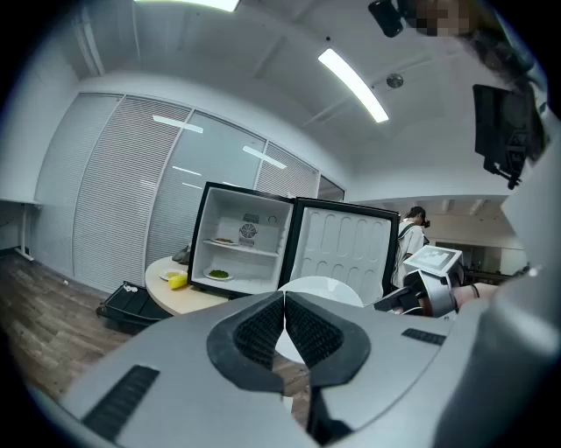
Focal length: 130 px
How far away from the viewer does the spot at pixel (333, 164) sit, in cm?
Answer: 259.5 cm
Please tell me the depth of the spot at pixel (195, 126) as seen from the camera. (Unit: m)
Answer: 1.238 m
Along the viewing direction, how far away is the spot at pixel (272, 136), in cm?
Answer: 183.2 cm
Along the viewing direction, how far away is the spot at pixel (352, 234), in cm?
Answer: 44.5 cm
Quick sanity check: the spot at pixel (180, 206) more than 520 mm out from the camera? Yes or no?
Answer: yes
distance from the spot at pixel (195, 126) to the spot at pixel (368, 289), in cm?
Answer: 218.5 cm
